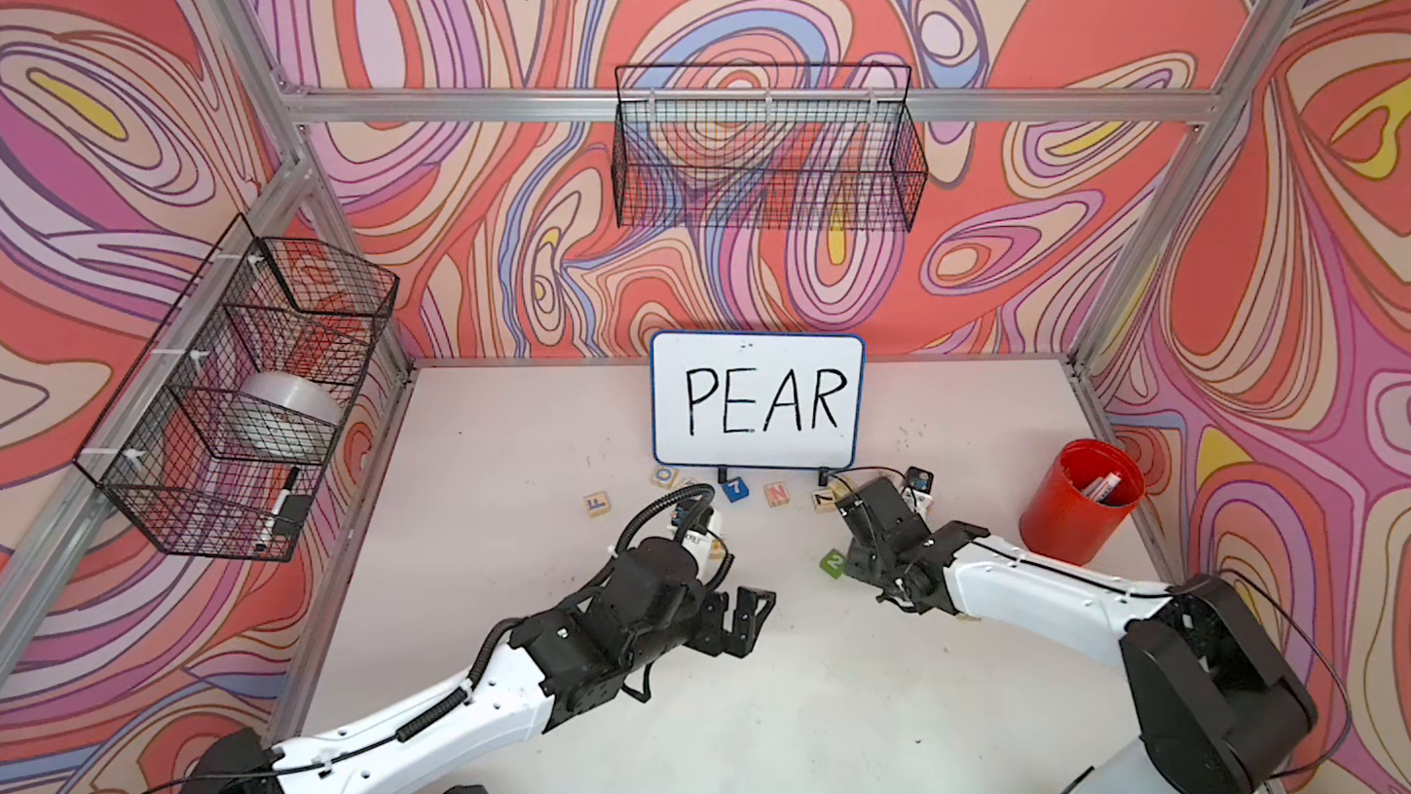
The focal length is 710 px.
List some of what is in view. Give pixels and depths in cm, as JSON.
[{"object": "whiteboard with PEAR text", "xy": [742, 400], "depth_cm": 102.6}]
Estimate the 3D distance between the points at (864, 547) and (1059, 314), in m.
0.70
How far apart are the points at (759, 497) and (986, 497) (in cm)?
33.7
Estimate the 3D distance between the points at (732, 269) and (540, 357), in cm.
37.6
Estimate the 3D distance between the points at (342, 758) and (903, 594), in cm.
48.2
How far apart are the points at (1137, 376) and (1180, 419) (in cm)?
12.8
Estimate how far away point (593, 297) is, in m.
1.17
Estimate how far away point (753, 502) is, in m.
1.05
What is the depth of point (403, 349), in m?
1.23
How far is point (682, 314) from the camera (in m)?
1.20
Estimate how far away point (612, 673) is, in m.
0.59
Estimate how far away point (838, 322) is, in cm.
121.5
